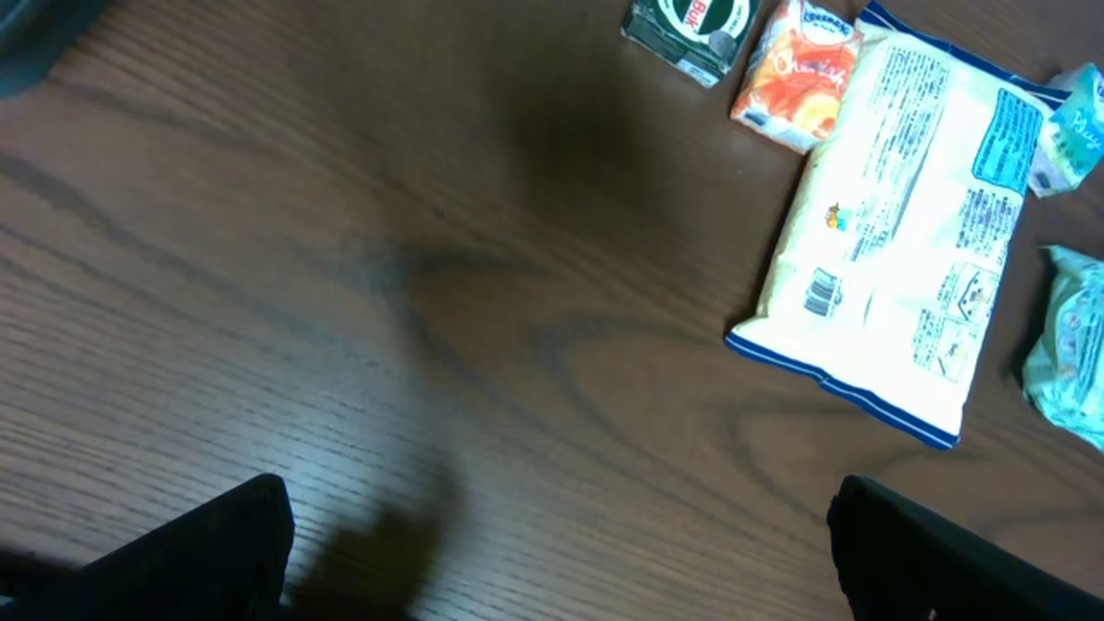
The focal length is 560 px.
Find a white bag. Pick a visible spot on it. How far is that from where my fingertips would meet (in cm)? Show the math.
Where the fingertips would meet: pixel (549, 510), depth ~ 9.5 cm
White bag: pixel (880, 292), depth ~ 29.5 cm
Ahead = object depth - fingertip depth = 29.5 - 9.5 = 20.0 cm
Right of the fingertips ~ 17.3 cm
Down from the fingertips ~ -4.4 cm
Total distance = sqrt(ahead**2 + right**2 + down**2) = sqrt(20.0**2 + 17.3**2 + (-4.4)**2) = 26.8 cm
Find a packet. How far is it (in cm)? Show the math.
Pixel: (802, 61)
Opposite edges: (756, 53), (842, 96)
Apparent size = sqrt((842 - 756)**2 + (96 - 53)**2) = 96 px
Physical size ~ 5.3 cm
Distance from the camera = focal length * physical size / apparent size = 560 * 5.3 / 96 = 30.9 cm
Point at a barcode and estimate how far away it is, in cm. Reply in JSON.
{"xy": [821, 294], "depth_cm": 29.5}
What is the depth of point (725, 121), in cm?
32.2
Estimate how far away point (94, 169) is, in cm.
24.2
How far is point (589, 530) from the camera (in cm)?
28.8
